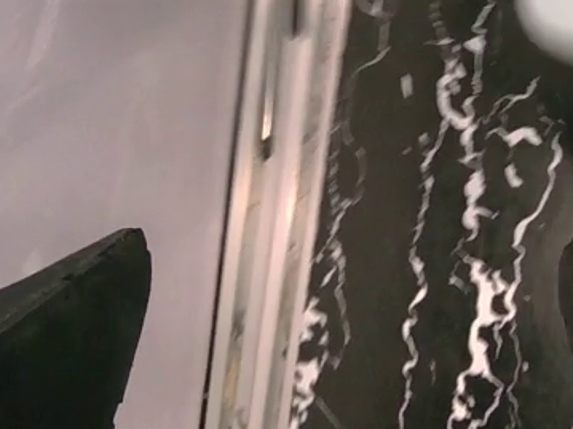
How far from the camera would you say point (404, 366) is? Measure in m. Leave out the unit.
0.376
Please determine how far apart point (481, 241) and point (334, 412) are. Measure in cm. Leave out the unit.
13.2
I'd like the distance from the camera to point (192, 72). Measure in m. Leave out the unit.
0.355
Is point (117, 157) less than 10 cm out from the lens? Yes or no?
no
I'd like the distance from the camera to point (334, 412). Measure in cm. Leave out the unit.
39.8
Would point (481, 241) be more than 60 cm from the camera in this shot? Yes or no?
no
